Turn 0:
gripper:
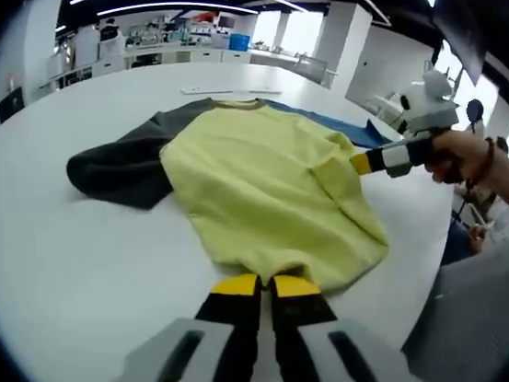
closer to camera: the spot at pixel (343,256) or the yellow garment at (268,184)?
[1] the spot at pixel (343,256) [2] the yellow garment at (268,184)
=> [1] the spot at pixel (343,256)
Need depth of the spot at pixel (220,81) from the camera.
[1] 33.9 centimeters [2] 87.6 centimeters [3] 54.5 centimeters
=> [3] 54.5 centimeters
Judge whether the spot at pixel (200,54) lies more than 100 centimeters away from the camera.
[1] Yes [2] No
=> [1] Yes
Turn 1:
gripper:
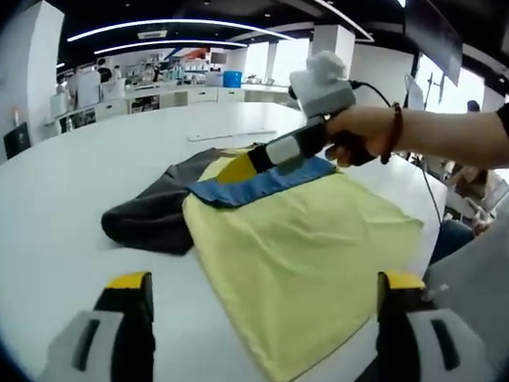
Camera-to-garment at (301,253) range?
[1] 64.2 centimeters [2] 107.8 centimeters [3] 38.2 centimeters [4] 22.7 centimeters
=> [4] 22.7 centimeters
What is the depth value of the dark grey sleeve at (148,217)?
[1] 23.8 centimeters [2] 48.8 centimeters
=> [1] 23.8 centimeters
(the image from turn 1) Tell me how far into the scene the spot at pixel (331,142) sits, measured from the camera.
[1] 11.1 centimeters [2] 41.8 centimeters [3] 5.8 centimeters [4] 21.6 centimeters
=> [4] 21.6 centimeters
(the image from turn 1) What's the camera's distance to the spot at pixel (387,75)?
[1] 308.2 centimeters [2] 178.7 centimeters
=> [1] 308.2 centimeters
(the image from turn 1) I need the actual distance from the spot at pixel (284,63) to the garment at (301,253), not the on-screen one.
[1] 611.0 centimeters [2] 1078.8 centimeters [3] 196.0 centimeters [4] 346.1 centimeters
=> [1] 611.0 centimeters
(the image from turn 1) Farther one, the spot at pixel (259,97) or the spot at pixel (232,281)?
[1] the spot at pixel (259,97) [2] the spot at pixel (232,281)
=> [1] the spot at pixel (259,97)
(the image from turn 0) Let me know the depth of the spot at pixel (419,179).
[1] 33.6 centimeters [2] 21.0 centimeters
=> [1] 33.6 centimeters
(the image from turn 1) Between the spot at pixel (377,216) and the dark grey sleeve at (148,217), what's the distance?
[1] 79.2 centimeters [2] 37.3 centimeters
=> [2] 37.3 centimeters
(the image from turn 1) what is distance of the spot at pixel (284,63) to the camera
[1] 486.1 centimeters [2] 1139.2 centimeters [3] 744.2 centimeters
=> [1] 486.1 centimeters
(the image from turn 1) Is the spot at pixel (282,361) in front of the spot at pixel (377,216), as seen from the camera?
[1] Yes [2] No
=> [1] Yes
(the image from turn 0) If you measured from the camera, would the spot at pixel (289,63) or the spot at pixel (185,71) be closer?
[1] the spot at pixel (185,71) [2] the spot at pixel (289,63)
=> [1] the spot at pixel (185,71)
